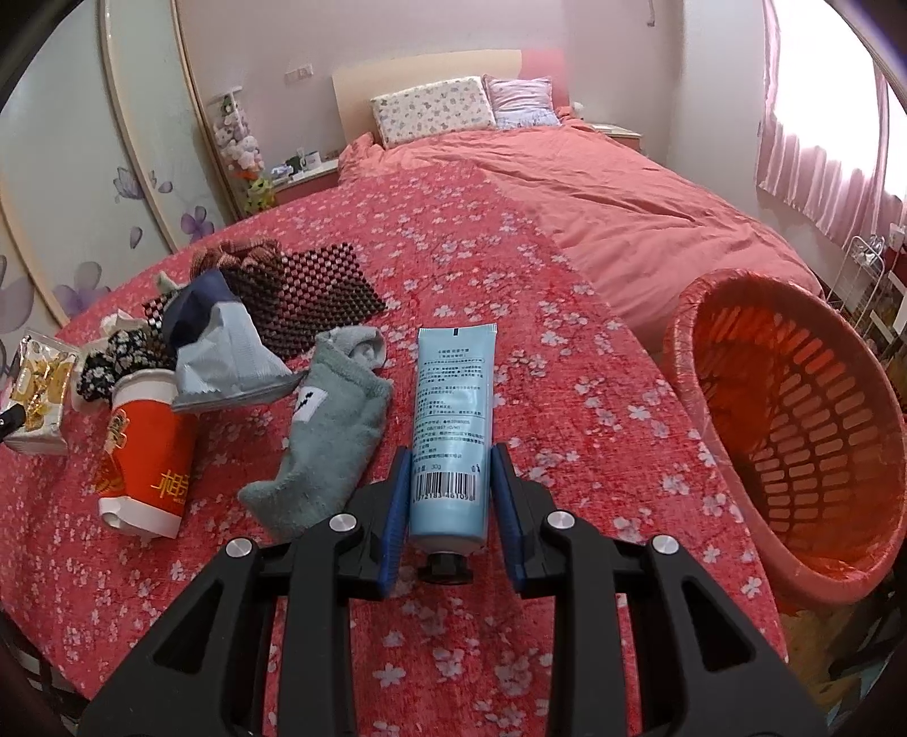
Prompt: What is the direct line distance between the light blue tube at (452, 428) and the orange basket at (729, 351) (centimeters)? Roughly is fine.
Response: About 30 centimeters, straight-line.

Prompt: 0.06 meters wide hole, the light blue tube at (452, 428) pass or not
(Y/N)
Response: Y.

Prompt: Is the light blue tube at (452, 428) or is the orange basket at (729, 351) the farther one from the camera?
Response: The orange basket, I'd say.

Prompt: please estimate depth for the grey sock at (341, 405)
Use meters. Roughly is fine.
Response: 0.13 meters or so.

